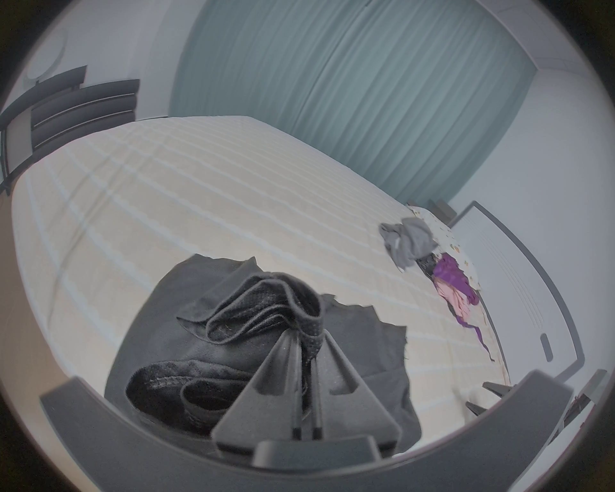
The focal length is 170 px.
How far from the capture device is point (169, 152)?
331 mm

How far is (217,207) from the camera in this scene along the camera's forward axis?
0.29 meters

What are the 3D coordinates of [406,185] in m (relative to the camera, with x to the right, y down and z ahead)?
(0.974, -0.586, 1.420)

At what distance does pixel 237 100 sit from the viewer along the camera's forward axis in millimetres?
1207

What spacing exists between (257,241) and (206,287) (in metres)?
0.13

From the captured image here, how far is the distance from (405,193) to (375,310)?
1.58m

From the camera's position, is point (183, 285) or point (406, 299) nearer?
point (183, 285)

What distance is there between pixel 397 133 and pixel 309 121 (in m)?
0.77

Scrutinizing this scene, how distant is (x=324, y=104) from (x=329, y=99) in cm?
6.1

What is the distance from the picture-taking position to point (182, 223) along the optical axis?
23.2 cm

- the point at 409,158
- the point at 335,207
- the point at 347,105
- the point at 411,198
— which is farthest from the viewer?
the point at 411,198

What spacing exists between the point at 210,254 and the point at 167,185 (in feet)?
0.64

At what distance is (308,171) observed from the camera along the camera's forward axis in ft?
2.15

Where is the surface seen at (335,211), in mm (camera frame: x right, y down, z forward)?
(91, -106, 509)

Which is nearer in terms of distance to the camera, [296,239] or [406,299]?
[296,239]

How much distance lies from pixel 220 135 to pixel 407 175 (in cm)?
154.7

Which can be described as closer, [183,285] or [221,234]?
[183,285]

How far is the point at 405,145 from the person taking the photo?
1194mm

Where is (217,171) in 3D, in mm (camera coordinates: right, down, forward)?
(-226, -191, 372)

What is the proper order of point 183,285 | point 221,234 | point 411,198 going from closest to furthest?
point 183,285
point 221,234
point 411,198

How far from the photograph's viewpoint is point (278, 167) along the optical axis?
54.5 centimetres

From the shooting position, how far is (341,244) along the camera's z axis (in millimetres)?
400

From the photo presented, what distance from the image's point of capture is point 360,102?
1073 millimetres
